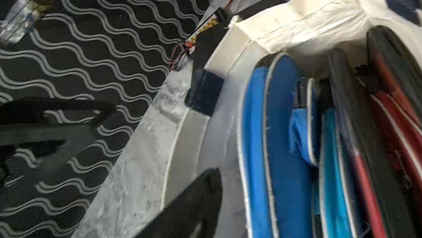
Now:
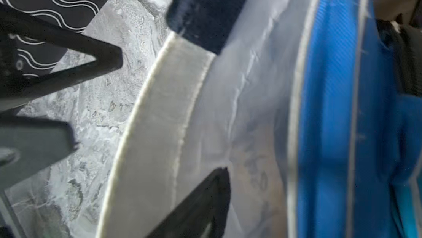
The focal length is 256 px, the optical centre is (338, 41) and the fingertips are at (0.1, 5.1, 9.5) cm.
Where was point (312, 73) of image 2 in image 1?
[248, 111]
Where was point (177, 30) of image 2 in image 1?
[190, 106]
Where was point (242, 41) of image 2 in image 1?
[224, 109]
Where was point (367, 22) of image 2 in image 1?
[270, 80]
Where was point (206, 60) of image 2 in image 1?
[205, 120]
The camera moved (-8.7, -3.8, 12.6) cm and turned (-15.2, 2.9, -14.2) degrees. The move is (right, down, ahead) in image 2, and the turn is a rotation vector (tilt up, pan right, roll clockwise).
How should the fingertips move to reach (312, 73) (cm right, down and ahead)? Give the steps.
In image 1: (248, 111)
Lens distortion: small
Corrected for the turn = (248, 111) rotated by (15.2, -2.9, 14.2) degrees = (230, 17)
Shift in x = 230 - 312 = -82 px
Pixels from centre = 230 - 338 = -108 px
Depth = (focal length * move right - pixels from centre * move ahead) / shift = (256 * (-8.7) - (-108) * 12.6) / (-82) = (-2227.2 - (-1360.8)) / (-82) = -866.4 / (-82) = 10.6 cm
Right of the camera = (x - centre x) * depth / focal length = (312 - 338) * 10.6 / 256 = -1.1 cm
Down from the camera = (y - centre y) * depth / focal length = (73 - 41) * 10.6 / 256 = 1.3 cm
From the fingertips = (right, down, depth) - fingertips = (-1.1, 1.3, 10.6) - (0.1, 5.1, 9.5) = (-1.2, -3.8, 1.1) cm
Would the fingertips close on that exact spot? no
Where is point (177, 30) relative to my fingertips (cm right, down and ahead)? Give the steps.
In image 1: (190, 106)
Lens distortion: small, but non-square pixels can throw off triangulation
Estimated depth ≈ 10.9 cm
Right of the camera = (x - centre x) * depth / focal length = (177 - 338) * 10.9 / 256 = -6.9 cm
Down from the camera = (y - centre y) * depth / focal length = (30 - 41) * 10.9 / 256 = -0.5 cm
From the fingertips = (right, down, depth) - fingertips = (-6.9, -0.5, 10.9) - (0.1, 5.1, 9.5) = (-7.0, -5.6, 1.4) cm
Would the fingertips close on that exact spot? no
